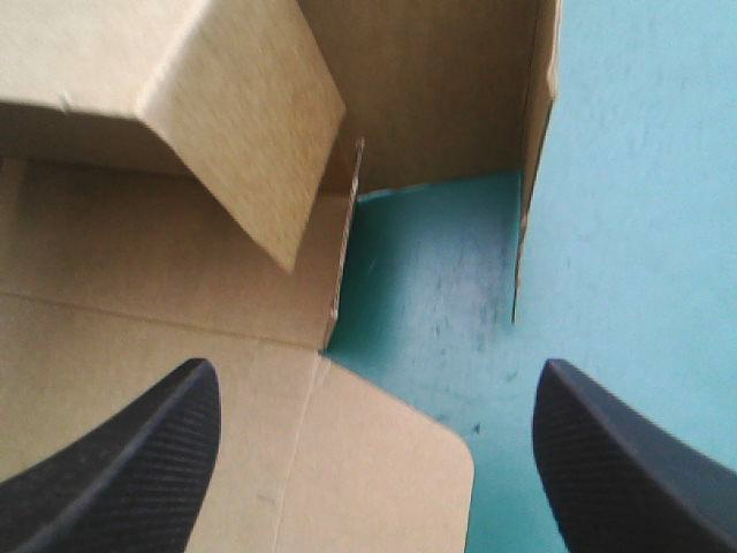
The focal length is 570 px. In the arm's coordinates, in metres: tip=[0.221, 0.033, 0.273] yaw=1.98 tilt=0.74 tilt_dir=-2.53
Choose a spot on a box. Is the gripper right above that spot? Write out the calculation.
Box: at (472, 81)
Where the gripper would land: (432, 440)
Offset right in the image ≈ 0.030 m
Offset up in the image ≈ 0.162 m
Image right, in the arm's axes = (cos(yaw), sin(yaw)) = (cos(1.98), sin(1.98)) = (-0.398, 0.917)
Image up, in the arm's axes = (-sin(yaw), cos(yaw)) = (-0.917, -0.398)
Move = offset right * image right + offset up * image up = 0.030 * (-0.398, 0.917) + 0.162 * (-0.917, -0.398) = (-0.160, -0.037) m
New position = tip + move = (0.221, 0.033) + (-0.160, -0.037) = (0.061, -0.004) m
Length of the move = sqrt((-0.160)^2 + (-0.037)^2) = 0.164 m
Lined up (within 0.02 m)? 0.164 >= 0.02, so no
